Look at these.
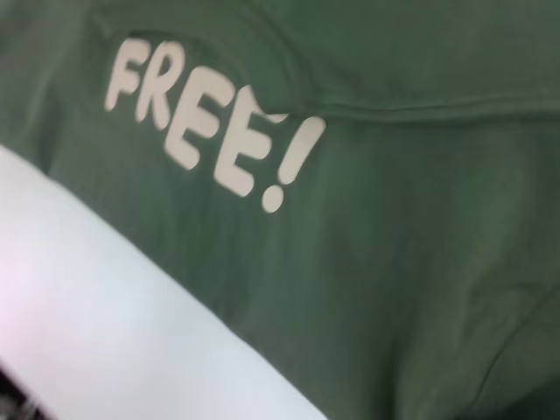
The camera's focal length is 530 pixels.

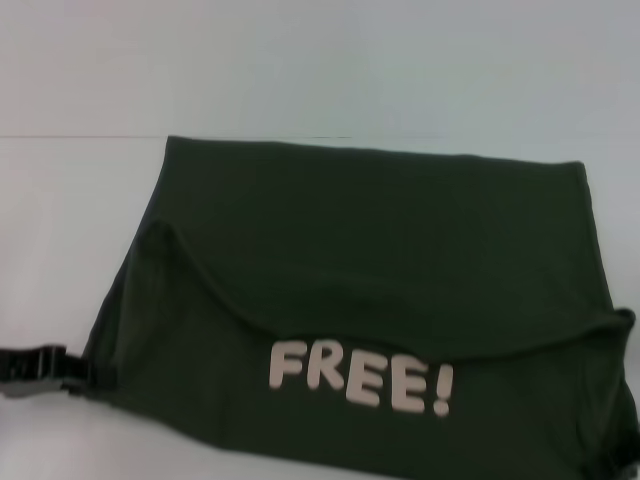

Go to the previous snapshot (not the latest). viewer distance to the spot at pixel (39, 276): 390 mm
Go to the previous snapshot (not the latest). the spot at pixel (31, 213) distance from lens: 406 mm
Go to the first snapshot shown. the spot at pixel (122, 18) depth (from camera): 351 mm
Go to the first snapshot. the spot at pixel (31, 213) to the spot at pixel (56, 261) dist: 53 mm
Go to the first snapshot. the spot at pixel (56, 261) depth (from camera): 379 mm
